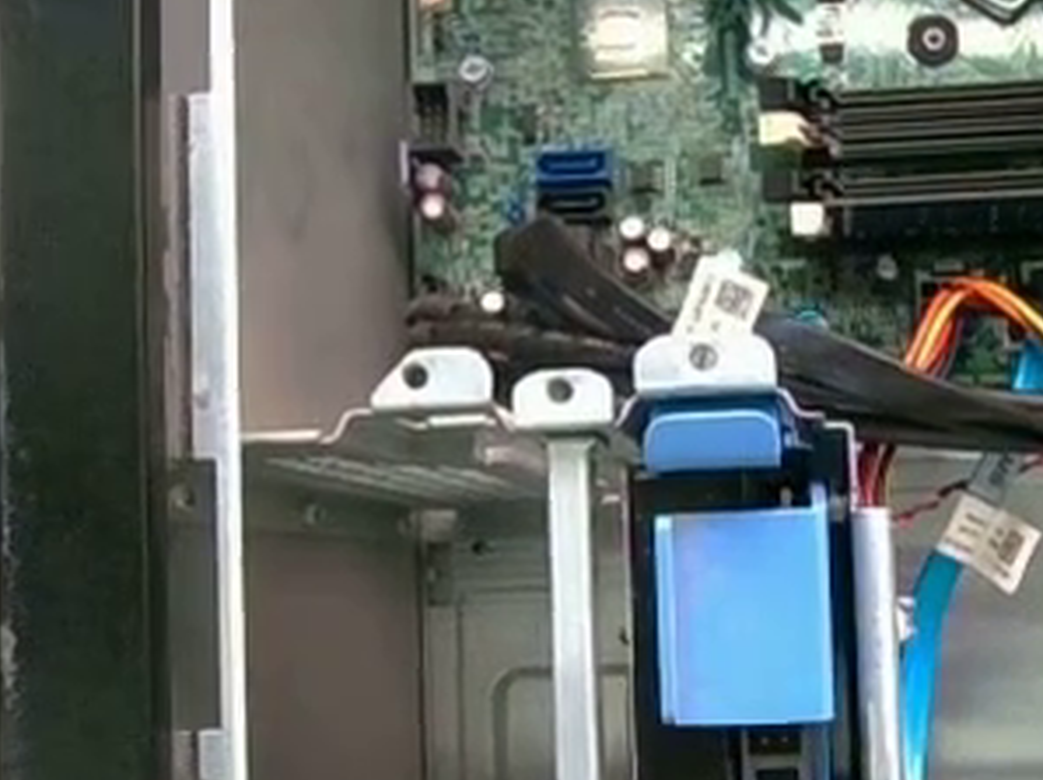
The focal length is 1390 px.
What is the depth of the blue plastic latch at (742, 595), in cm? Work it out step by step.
True size ≈ 2.6 cm
Edges: (739, 512), (749, 725)
Size in the image = √((749 - 739)² + (725 - 512)²) = 213 px
Depth = focal length · true size / size in the image = 1390 · 2.6 / 213 = 17.0 cm
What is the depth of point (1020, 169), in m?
0.30
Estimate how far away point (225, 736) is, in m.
0.16
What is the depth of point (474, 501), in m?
0.31
